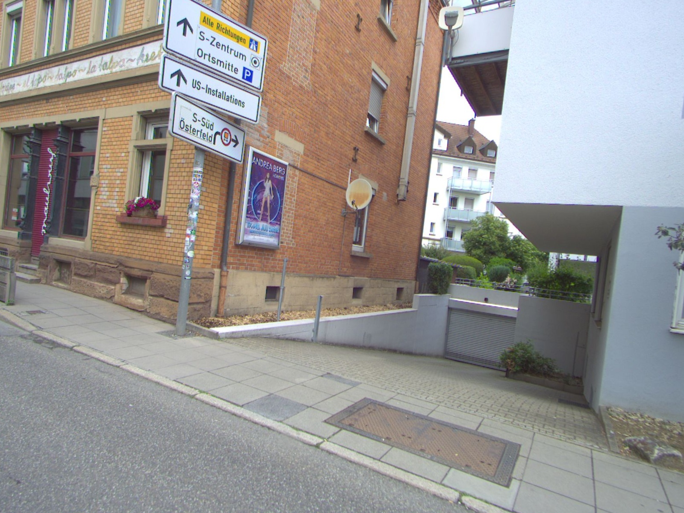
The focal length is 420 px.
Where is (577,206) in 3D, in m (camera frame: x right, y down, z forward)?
(3.53, -0.71, 6.53)

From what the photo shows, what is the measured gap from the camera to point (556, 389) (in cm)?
1222

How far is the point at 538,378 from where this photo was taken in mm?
12848

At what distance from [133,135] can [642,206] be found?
28.7 feet

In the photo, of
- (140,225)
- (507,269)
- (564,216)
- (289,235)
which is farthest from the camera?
(507,269)

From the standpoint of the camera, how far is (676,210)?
5823mm

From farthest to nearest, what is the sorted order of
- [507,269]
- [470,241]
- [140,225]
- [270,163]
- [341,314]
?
[470,241] → [507,269] → [341,314] → [270,163] → [140,225]

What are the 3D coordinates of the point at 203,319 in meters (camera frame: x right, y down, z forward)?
(-2.51, 1.10, 7.48)

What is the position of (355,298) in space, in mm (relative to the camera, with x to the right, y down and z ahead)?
(401, 1277, 13238)

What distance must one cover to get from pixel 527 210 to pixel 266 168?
5.02 meters

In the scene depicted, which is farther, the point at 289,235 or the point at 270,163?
the point at 289,235

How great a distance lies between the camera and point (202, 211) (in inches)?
296

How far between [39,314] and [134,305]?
155 centimetres

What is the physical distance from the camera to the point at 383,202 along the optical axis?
14314 millimetres

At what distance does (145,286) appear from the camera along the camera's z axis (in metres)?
8.05

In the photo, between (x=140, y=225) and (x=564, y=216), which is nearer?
(x=564, y=216)

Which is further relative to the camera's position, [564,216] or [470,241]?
[470,241]

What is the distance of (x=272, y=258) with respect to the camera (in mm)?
9358

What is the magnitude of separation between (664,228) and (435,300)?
1282 cm

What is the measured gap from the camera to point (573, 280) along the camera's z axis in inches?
616

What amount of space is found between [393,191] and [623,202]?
9198mm

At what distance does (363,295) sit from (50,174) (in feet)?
30.0

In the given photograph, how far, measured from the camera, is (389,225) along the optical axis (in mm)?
14918
